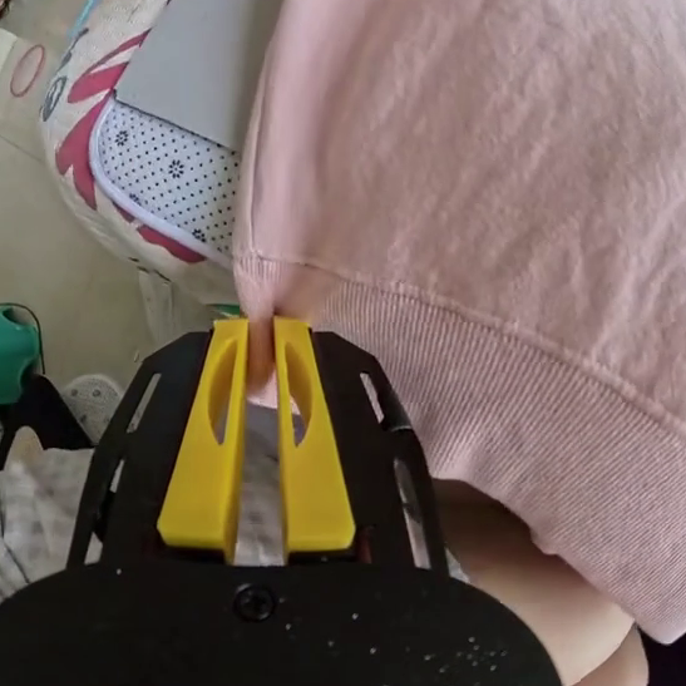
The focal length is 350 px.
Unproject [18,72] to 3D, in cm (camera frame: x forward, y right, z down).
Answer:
(75.0, -130.3, -118.6)

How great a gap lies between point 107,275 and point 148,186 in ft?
2.764

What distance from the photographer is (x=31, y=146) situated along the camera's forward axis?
0.793 m

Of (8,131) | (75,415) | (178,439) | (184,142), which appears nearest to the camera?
(178,439)

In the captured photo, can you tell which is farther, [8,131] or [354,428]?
[8,131]

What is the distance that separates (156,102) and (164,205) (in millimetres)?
63

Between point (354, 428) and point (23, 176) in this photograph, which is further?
point (23, 176)

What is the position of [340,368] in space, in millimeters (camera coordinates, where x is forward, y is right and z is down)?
(99, -1, 7)

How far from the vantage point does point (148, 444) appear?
6.7 centimetres

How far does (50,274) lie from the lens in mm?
854

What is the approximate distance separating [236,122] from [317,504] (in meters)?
0.167

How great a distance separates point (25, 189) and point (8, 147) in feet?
0.959

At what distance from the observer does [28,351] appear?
2.856 feet

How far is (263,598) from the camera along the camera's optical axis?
4.6cm

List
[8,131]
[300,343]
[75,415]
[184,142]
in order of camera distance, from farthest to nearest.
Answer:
[8,131] > [75,415] > [184,142] > [300,343]

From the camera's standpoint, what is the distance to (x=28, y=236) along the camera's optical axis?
2.778 ft

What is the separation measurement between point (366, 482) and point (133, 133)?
223 mm

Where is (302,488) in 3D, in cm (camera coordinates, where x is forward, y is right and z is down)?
(6.8, -0.7, 3.0)

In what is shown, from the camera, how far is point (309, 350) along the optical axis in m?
0.104

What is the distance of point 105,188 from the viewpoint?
0.182 meters

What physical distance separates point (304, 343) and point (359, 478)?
4.8 cm

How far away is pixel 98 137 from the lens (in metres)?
0.166

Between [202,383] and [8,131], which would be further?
[8,131]
